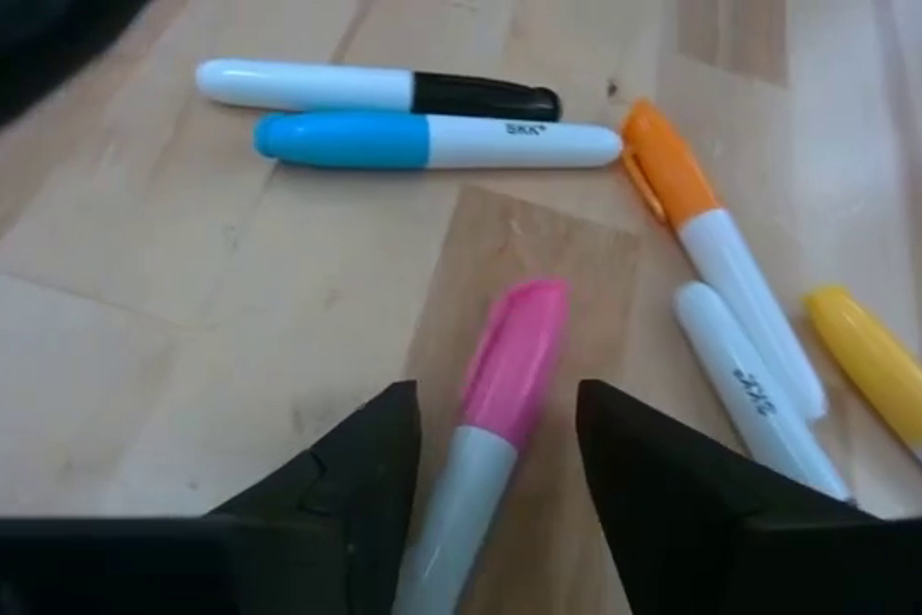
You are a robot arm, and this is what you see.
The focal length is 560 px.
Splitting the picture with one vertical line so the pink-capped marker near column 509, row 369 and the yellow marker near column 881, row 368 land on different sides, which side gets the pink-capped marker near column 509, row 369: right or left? left
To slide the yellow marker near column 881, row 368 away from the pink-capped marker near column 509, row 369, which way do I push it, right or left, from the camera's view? right
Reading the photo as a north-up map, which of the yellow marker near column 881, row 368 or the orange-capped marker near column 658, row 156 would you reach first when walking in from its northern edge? the orange-capped marker
